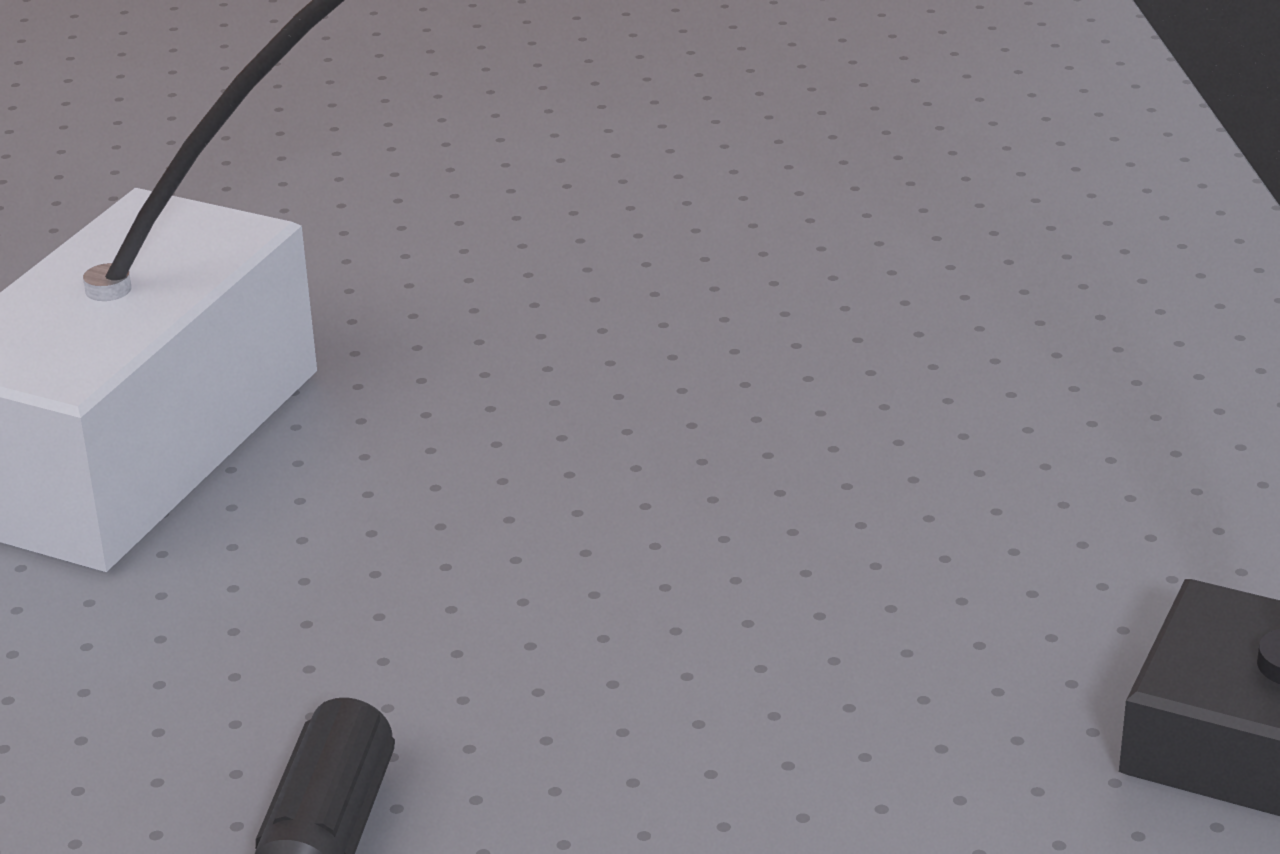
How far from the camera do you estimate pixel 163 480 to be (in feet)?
2.47

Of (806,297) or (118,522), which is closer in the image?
(118,522)

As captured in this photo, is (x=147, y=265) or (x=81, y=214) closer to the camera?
(x=147, y=265)

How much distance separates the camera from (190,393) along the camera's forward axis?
0.76 metres

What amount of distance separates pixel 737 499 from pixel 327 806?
185 millimetres

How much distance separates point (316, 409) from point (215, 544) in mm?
73

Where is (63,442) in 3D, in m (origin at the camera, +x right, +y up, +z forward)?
(-0.156, -0.004, 0.715)

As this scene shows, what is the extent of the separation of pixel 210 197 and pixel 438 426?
17.3cm

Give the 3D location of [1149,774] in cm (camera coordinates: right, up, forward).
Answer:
(12.6, -8.6, 65.2)

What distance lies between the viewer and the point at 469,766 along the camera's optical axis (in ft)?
2.19

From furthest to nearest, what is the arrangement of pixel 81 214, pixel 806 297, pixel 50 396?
pixel 81 214 > pixel 806 297 > pixel 50 396

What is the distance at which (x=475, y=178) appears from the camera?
3.049ft

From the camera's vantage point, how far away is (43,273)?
769 millimetres

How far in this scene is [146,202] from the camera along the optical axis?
737mm

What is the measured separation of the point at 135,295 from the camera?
0.76 m

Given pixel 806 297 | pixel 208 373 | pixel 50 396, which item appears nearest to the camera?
pixel 50 396

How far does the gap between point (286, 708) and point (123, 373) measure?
4.23 inches

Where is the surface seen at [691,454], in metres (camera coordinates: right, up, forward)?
(0.015, -0.008, 0.781)

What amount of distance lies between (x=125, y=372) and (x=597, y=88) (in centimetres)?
31.1

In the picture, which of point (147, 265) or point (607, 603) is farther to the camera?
point (147, 265)

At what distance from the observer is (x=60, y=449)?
717 mm

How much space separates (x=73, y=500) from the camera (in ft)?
2.38

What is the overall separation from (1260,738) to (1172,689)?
24mm
